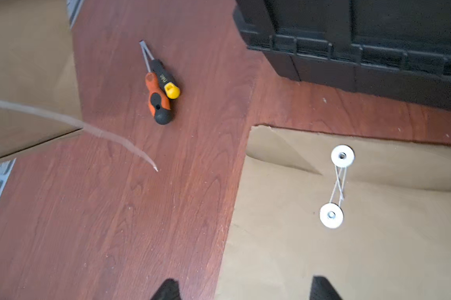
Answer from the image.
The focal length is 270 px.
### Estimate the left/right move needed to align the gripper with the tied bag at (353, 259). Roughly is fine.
11 centimeters right

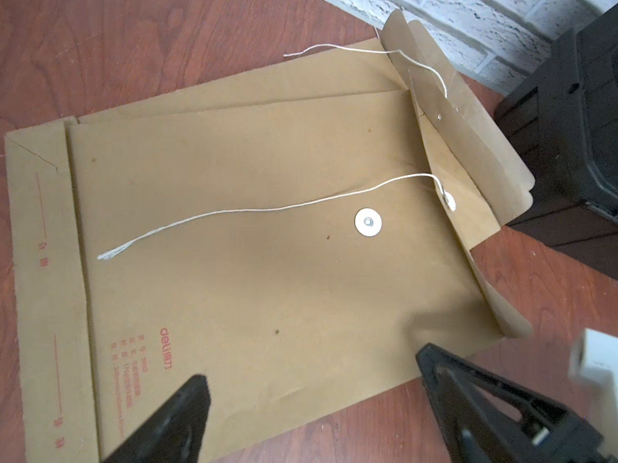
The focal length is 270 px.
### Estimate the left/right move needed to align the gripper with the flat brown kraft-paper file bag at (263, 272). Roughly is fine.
5 centimeters left

